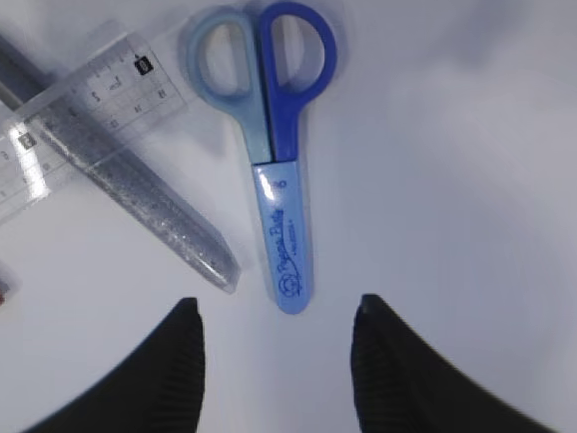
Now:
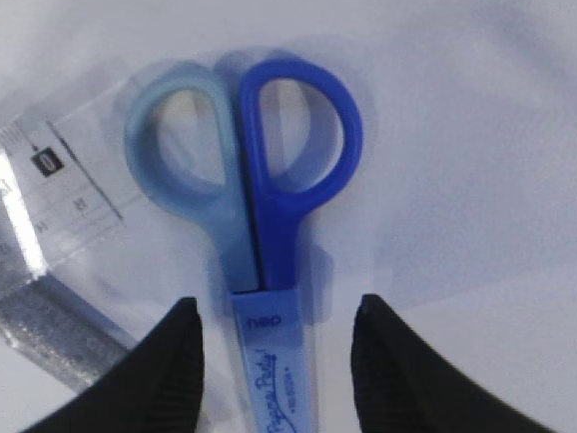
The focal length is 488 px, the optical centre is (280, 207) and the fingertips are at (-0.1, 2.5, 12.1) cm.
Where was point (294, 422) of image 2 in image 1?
[296, 262]
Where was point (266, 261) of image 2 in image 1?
[276, 141]
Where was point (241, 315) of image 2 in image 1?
[259, 180]
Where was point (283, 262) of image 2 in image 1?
[288, 142]
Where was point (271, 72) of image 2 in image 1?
[278, 11]
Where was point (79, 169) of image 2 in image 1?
[162, 71]
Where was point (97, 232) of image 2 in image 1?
[171, 113]
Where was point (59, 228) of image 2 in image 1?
[148, 110]
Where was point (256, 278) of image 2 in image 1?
[269, 153]
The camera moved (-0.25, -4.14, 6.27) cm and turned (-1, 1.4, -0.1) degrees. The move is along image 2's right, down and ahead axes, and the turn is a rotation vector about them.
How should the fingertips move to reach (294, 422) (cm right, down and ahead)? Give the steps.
Same point in image 1: (296, 262)
Lens distortion: small
Corrected for the turn = (296, 262) rotated by (1, -1.4, 0.1) degrees = (284, 253)
Parallax in y = 253 - 422 = -169 px
Pixels from centre = 253 - 207 = 46 px
Depth = (focal length * move down - pixels from centre * move ahead) / parallax = (488 * (-4.14) - 46 * 6.27) / (-169) = (-2020.32 - 288.42) / (-169) = -2308.74 / (-169) = 13.7 cm
Right of the camera = (x - centre x) * depth / focal length = (294 - 280) * 13.7 / 488 = 0.4 cm
Down from the camera = (y - centre y) * depth / focal length = (422 - 207) * 13.7 / 488 = 6.0 cm
From the fingertips = (right, down, depth) - fingertips = (0.4, 6.0, 13.7) - (-0.1, 2.5, 12.1) = (0.5, 3.5, 1.6) cm
Between the fingers? no
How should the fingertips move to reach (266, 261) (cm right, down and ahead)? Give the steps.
Same point in image 1: (276, 141)
Lens distortion: small
Corrected for the turn = (276, 141) rotated by (1, -1.4, 0.1) degrees = (264, 132)
Parallax in y = 132 - 261 = -129 px
Pixels from centre = 132 - 207 = -75 px
Depth = (focal length * move down - pixels from centre * move ahead) / parallax = (488 * (-4.14) - (-75) * 6.27) / (-129) = (-2020.32 - (-470.25)) / (-129) = -1550.07 / (-129) = 12.0 cm
Right of the camera = (x - centre x) * depth / focal length = (266 - 280) * 12.0 / 488 = -0.3 cm
Down from the camera = (y - centre y) * depth / focal length = (261 - 207) * 12.0 / 488 = 1.3 cm
From the fingertips = (right, down, depth) - fingertips = (-0.3, 1.3, 12.0) - (-0.1, 2.5, 12.1) = (-0.2, -1.2, -0.1) cm
Between the fingers? maybe
